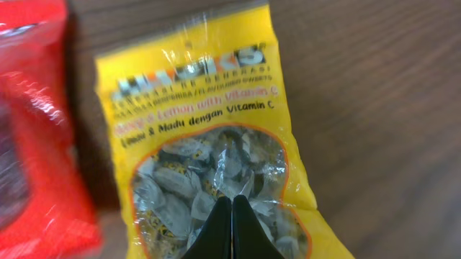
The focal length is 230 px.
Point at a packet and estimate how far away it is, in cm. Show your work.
Position in the image: (191, 88)
Edge pixels: (119, 188), (290, 131)
Size in pixels = sqrt((290 - 119)^2 + (188 - 131)^2) = 180 px
Physical size: about 10.2 cm
Depth = focal length * physical size / size in pixels = 230 * 10.2 / 180 = 13.0 cm
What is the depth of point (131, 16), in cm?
17.0
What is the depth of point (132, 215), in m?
0.122
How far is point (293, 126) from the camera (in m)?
0.151
